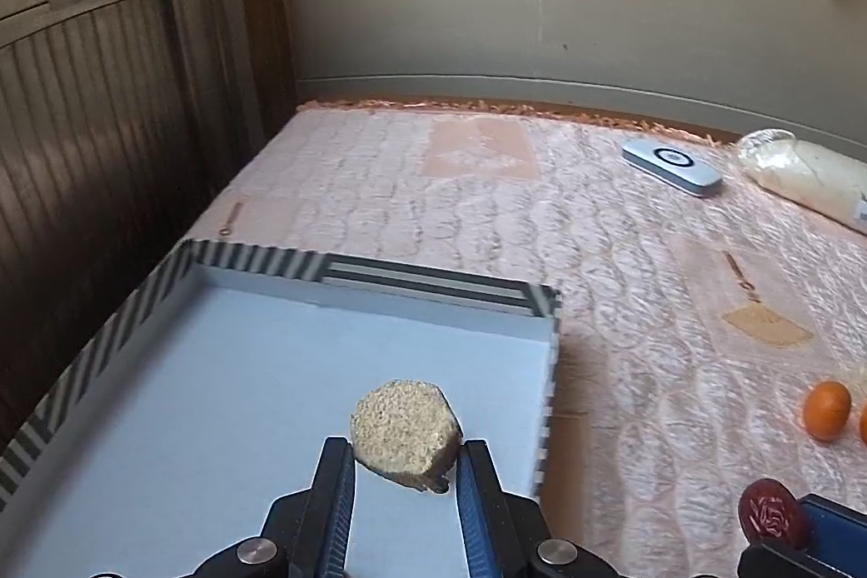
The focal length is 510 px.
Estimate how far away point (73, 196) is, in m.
0.38
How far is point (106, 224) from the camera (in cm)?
43.1
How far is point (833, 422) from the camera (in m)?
0.19
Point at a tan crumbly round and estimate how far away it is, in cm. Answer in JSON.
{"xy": [406, 433], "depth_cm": 11.9}
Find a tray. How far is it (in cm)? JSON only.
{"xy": [18, 450], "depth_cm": 18.6}
